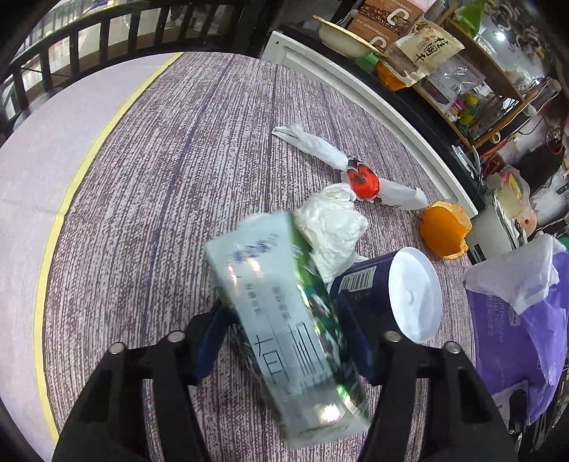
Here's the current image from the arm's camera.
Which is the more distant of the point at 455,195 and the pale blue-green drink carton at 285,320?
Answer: point at 455,195
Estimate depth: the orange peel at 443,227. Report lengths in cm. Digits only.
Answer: 19.2
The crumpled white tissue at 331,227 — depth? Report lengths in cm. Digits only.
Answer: 13.8
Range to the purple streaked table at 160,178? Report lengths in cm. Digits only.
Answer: 14.1
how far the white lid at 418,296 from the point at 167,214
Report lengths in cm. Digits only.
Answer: 17.2
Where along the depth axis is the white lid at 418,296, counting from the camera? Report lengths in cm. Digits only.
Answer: 11.2
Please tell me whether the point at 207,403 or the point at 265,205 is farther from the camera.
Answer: point at 265,205
